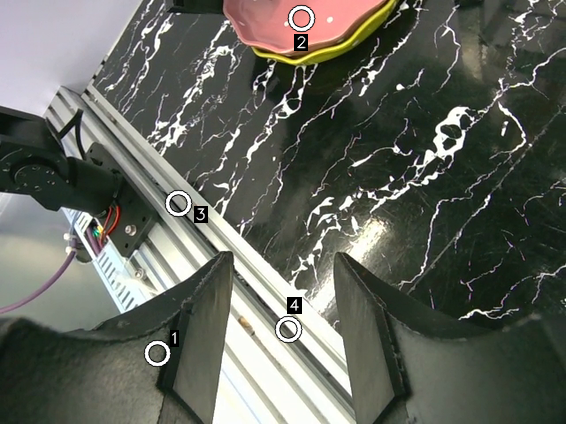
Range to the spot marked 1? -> It's roughly 6.2 cm from the lens.
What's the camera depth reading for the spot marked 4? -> Its depth is about 30.0 cm.
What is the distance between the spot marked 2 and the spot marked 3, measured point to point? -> About 24.0 cm, straight-line.
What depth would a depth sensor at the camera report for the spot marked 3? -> Roughly 40.7 cm.
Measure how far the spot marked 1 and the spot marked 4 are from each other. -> Close to 25.0 cm.
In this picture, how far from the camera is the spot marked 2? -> I'd say 34.0 cm.
